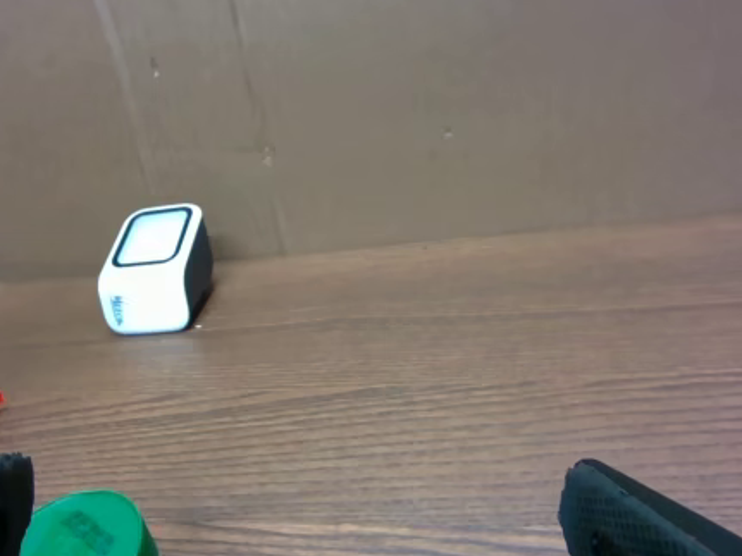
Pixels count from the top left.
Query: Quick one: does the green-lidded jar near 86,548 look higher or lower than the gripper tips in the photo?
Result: lower
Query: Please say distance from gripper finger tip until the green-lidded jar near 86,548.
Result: 16.3 cm
